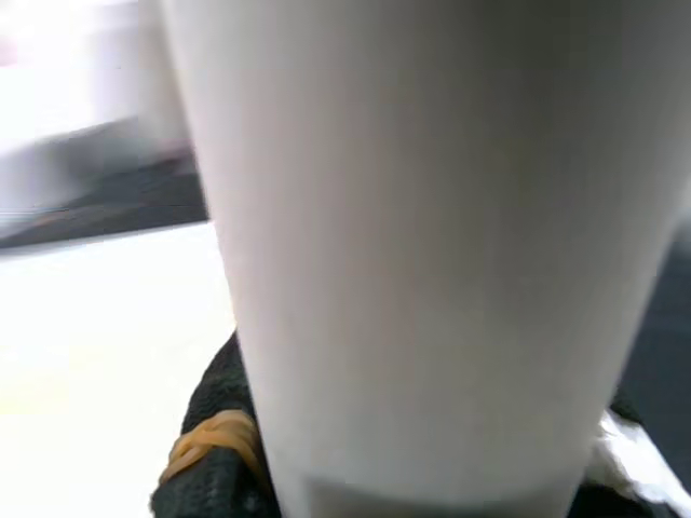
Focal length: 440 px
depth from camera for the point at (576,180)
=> 40mm.
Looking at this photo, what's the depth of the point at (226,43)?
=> 40mm.
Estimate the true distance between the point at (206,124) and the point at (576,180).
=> 37mm.
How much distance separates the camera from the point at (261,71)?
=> 40mm.
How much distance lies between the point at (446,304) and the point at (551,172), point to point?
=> 16mm.
